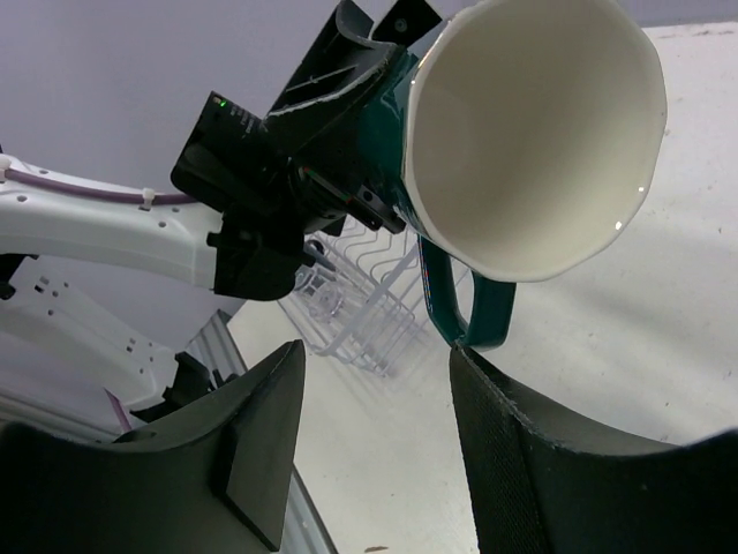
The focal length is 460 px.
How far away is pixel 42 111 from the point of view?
0.60 m

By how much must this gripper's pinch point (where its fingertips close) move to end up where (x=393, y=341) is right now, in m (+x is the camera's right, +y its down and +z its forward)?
(0.020, 0.049, 0.390)

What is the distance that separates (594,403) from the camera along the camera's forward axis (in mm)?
364

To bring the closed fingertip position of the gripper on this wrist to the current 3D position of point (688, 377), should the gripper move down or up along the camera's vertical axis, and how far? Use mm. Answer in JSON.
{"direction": "down", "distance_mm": 52}

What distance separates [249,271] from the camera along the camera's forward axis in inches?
13.80

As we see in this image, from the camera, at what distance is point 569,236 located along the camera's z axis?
0.489ft

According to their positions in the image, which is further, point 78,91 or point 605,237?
point 78,91

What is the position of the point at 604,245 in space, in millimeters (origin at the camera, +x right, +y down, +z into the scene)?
(71, -12, 141)

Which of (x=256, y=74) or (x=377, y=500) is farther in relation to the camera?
(x=256, y=74)

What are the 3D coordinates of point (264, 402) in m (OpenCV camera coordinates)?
(-0.025, 0.025, 0.098)

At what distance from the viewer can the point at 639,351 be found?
0.36m

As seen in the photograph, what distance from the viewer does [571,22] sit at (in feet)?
0.41

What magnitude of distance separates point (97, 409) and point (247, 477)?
89.0 cm

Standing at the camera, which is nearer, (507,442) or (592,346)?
(507,442)

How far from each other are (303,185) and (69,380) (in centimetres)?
70.4

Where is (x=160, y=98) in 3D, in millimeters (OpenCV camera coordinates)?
(-323, -275, 667)

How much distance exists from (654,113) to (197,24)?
0.71 metres

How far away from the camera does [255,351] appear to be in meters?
0.71

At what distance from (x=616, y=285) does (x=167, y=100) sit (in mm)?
654

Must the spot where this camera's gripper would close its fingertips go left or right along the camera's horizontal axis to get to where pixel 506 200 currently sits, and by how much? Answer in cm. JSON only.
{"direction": "right", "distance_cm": 4.7}

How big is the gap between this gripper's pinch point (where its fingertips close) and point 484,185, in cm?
6.9

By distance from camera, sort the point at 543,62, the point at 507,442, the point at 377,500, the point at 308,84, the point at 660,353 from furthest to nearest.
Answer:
1. the point at 377,500
2. the point at 660,353
3. the point at 308,84
4. the point at 543,62
5. the point at 507,442

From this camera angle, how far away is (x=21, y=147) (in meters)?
0.61

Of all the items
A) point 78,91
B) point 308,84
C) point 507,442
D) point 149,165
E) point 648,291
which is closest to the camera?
point 507,442

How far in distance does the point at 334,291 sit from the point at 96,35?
47.9 cm

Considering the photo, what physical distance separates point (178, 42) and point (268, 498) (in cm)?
72.8

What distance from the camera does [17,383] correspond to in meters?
0.73
